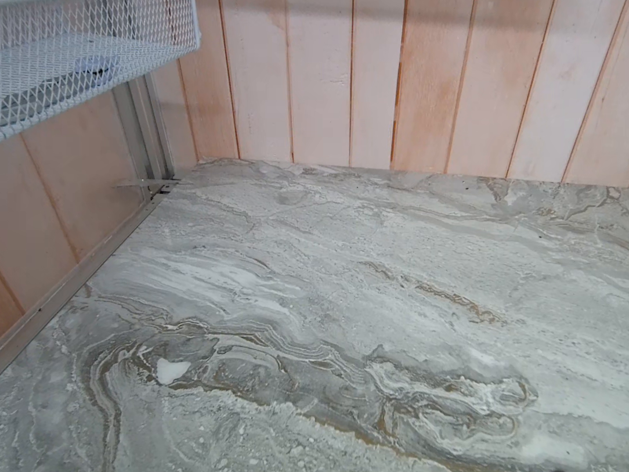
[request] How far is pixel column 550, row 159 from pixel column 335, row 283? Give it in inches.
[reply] 12.2 inches.
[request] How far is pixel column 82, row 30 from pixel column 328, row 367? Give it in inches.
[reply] 9.3 inches.
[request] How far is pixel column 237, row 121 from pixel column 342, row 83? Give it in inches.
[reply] 5.2 inches.
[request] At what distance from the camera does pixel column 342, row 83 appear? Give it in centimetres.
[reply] 44.4 centimetres.
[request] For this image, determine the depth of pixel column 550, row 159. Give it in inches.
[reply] 17.2 inches.
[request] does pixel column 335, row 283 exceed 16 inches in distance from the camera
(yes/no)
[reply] No.
